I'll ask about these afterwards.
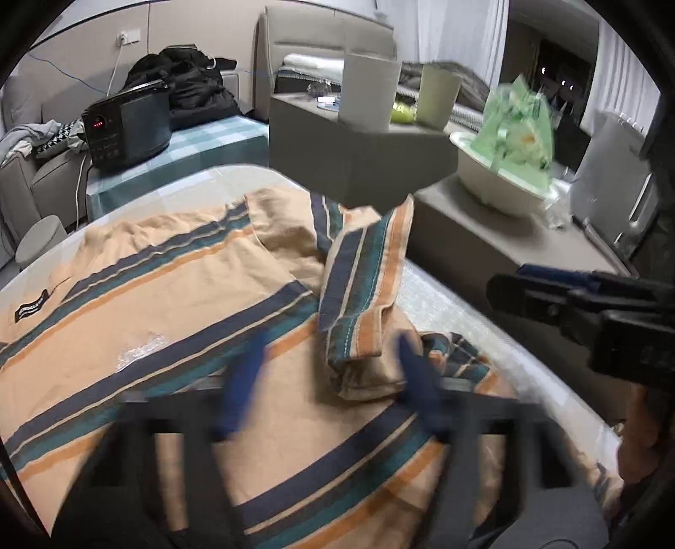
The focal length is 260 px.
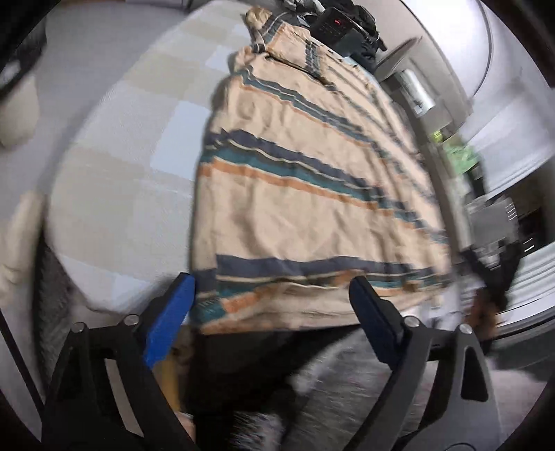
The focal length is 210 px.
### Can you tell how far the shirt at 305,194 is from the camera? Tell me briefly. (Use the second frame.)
20.9 cm, roughly.

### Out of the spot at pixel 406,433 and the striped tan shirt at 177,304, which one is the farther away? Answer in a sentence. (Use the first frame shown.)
The striped tan shirt at 177,304 lies farther out.

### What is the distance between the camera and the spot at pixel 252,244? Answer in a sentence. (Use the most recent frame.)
The depth is 15.9 cm.

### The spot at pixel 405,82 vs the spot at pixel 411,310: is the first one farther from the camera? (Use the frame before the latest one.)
yep

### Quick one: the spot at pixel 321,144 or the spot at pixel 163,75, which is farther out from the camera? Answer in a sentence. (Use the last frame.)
The spot at pixel 321,144 is the farther one.

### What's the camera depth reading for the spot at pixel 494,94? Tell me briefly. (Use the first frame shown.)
Roughly 21.2 cm from the viewpoint.

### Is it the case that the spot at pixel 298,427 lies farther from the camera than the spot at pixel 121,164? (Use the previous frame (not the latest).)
nope

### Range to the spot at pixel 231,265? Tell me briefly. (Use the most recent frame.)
Roughly 14.5 cm from the viewpoint.

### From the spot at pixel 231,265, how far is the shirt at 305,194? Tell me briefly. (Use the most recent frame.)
roughly 10.6 cm

